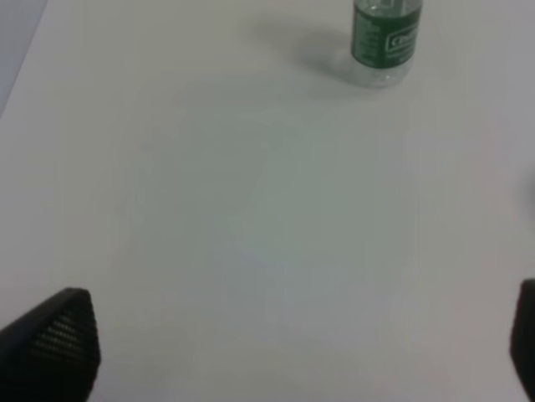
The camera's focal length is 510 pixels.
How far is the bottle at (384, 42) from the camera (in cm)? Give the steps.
Actual size ~ 5.1 cm
Endpoints: (353, 40), (415, 45)
Size in pixels = sqrt((415 - 353)**2 + (45 - 40)**2) = 62 px
Distance from the camera = focal length * actual size / size in pixels = 510 * 5.1 / 62 = 42.0 cm
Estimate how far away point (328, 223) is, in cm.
37.3
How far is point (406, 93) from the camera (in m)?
0.448
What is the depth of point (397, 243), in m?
0.359
